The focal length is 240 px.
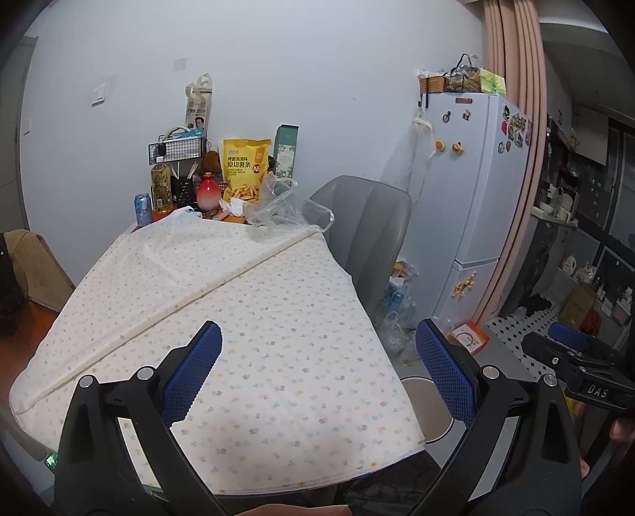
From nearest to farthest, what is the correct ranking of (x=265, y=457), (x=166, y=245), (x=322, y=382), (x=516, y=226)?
(x=265, y=457) < (x=322, y=382) < (x=166, y=245) < (x=516, y=226)

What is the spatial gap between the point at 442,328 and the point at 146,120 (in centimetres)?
182.2

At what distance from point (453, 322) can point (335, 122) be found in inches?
52.45

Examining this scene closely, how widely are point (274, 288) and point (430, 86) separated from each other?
4.447 feet

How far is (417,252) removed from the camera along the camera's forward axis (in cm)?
136.8

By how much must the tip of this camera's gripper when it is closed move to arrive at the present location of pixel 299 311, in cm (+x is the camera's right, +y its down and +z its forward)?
(-3.3, 7.4, 32.3)

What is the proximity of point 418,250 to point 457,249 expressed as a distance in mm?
298

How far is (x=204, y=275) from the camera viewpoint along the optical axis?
510mm

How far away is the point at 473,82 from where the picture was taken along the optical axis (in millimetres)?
801

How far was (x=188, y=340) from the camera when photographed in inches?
13.65

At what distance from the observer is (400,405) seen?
0.28 m

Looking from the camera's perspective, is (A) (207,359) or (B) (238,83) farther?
(B) (238,83)

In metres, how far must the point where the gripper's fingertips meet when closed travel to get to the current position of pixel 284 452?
0.22

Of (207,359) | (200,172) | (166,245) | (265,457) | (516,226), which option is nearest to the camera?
(207,359)

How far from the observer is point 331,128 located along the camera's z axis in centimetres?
113.3

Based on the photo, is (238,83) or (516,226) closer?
(238,83)

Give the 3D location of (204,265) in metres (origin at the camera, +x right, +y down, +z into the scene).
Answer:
(-0.274, 0.028, 0.551)

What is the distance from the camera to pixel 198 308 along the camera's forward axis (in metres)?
0.42

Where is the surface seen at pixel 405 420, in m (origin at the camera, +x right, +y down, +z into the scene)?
(0.121, 0.228, 0.262)

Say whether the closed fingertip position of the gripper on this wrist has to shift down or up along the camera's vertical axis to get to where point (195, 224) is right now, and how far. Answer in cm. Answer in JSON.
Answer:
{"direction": "up", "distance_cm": 12.3}

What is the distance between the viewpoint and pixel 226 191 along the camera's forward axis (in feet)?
3.09

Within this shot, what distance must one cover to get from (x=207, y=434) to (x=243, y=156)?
36.30 inches

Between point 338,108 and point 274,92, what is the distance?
0.34m

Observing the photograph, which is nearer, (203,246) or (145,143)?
(203,246)

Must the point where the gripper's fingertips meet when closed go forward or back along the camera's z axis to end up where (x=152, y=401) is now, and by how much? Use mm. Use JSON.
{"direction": "back", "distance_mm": 78}

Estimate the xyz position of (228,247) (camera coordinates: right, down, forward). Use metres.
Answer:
(-0.244, -0.017, 0.642)

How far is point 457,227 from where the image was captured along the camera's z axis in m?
1.06
